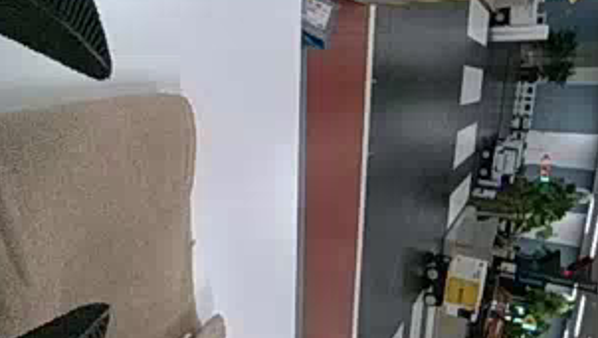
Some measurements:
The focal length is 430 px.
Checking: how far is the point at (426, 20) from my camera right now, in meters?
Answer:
4.25 meters.
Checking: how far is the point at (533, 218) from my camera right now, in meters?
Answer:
8.05 meters.
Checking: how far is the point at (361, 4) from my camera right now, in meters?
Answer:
2.85 meters.
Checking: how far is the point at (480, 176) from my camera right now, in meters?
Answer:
8.77 meters.
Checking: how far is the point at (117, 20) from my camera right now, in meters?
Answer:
0.32 meters.
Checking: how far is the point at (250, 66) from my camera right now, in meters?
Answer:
0.46 meters.
